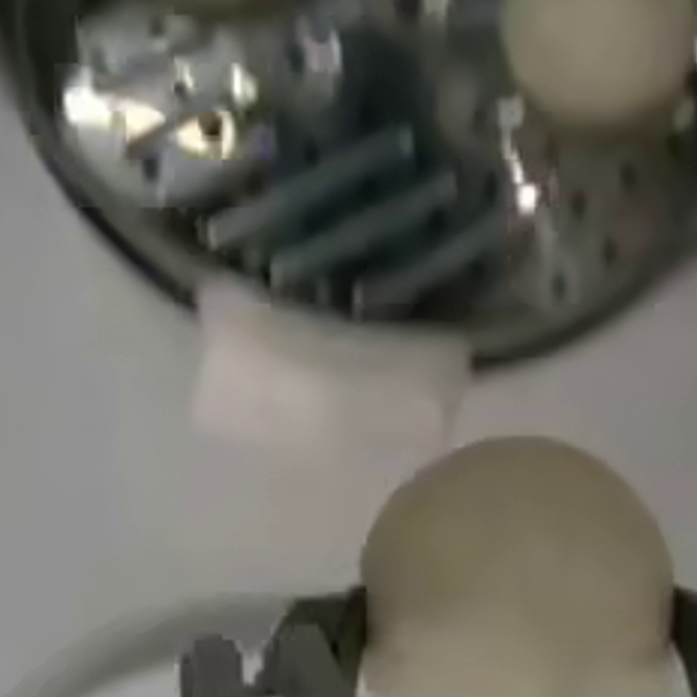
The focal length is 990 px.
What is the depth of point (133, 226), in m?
0.295
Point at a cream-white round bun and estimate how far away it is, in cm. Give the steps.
Position in the image: (599, 4)
Endpoints: (503, 25), (695, 25)
Size in the image = 695 − 503 = 192 px
Actual size ≈ 7.1 cm
Distance from the camera = focal length × actual size / size in the image = 990 × 7.1 / 192 = 36.6 cm
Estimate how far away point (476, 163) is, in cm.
37.7
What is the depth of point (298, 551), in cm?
48.1
